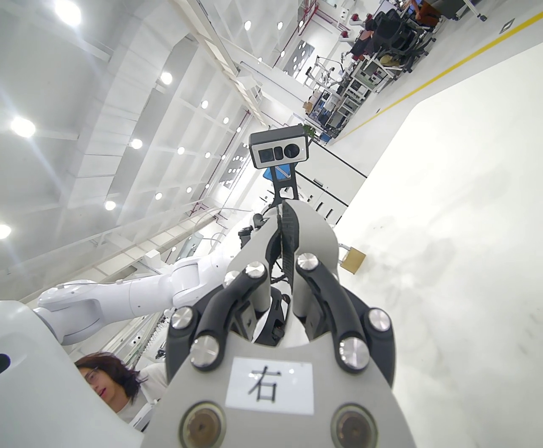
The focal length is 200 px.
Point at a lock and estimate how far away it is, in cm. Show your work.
Position in the image: (353, 258)
Endpoints: (343, 267), (353, 248)
Size in pixels = √((353 - 343)² + (267 - 248)²) = 21 px
Real size ≈ 4.2 cm
Depth = focal length · real size / size in pixels = 200 · 4.2 / 21 = 40.0 cm
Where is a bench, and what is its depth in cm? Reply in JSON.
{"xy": [446, 211], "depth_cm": 26.0}
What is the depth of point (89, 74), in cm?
242.5
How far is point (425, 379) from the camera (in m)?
0.17
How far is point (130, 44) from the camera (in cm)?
263.1
